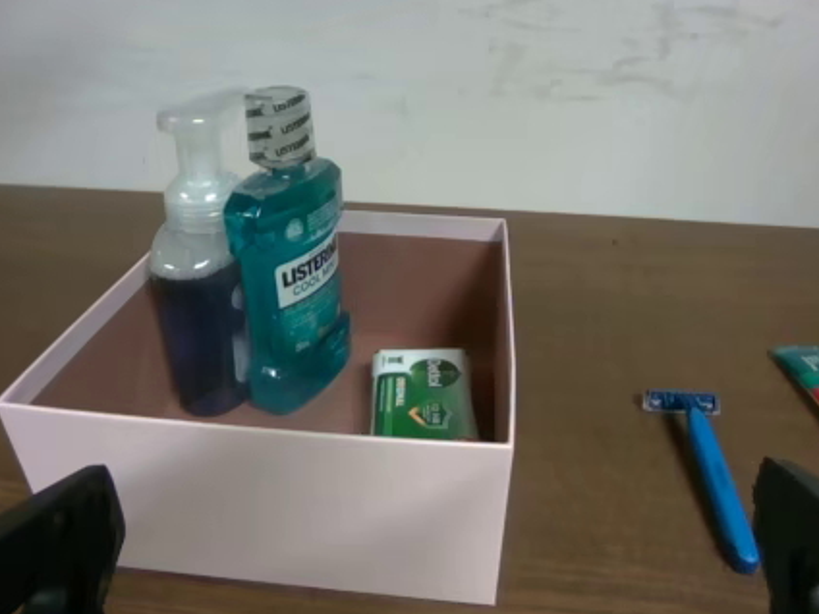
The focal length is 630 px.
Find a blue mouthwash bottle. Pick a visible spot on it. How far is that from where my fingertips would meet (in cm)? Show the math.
Where the fingertips would meet: pixel (420, 500), depth ≈ 9.5 cm
Blue mouthwash bottle: pixel (282, 211), depth ≈ 30.0 cm
Forward = object depth - fingertip depth = 30.0 - 9.5 = 20.5 cm
Right of the fingertips ≈ -6.6 cm
Down from the fingertips ≈ -6.3 cm
Distance = √(forward² + right² + down²) = √(20.5² + (-6.6)² + (-6.3)²) = 22.4 cm
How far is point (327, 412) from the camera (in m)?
0.364
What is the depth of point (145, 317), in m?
0.330
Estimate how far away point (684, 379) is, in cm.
39.7
